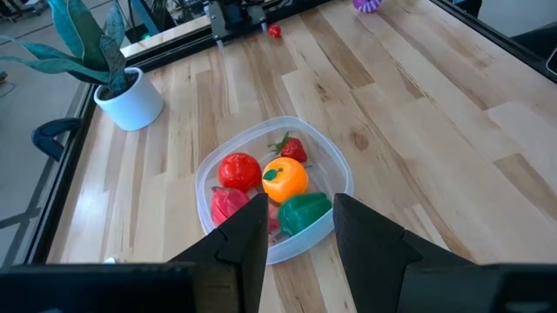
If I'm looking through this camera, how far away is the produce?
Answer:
Roughly 0.293 metres.
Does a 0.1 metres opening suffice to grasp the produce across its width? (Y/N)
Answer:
Y.
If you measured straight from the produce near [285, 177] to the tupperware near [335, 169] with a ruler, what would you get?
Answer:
Roughly 0.091 metres.
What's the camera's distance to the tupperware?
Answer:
Roughly 0.356 metres.
